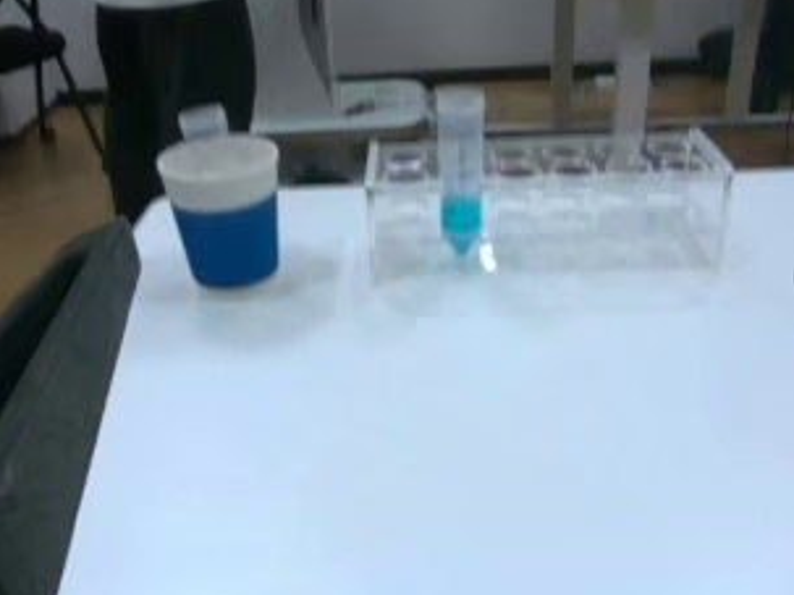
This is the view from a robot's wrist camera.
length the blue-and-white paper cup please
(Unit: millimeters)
Approx. 100 millimeters.
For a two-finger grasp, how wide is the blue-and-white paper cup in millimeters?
Approx. 64 millimeters.
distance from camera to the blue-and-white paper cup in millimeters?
Approx. 564 millimeters.
